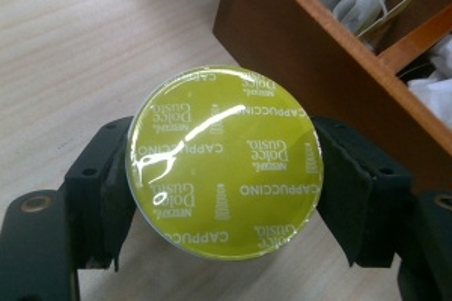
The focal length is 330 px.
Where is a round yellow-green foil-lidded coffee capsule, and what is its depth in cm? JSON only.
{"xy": [225, 161], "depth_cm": 7.7}
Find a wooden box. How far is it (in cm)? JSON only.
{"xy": [284, 36], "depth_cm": 12.1}
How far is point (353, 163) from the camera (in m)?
0.073
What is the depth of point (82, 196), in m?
0.069
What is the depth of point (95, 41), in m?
0.151
